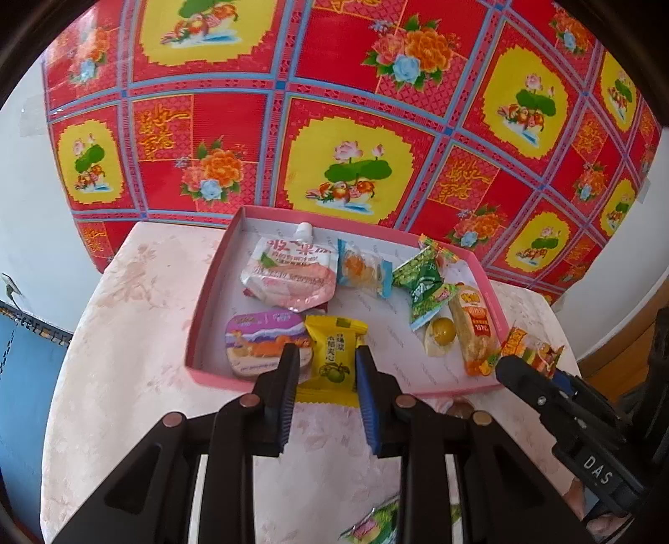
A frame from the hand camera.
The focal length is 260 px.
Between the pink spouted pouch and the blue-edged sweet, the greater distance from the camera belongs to the blue-edged sweet.
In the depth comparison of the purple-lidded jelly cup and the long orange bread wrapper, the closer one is the purple-lidded jelly cup.
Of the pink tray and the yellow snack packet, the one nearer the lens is the yellow snack packet.
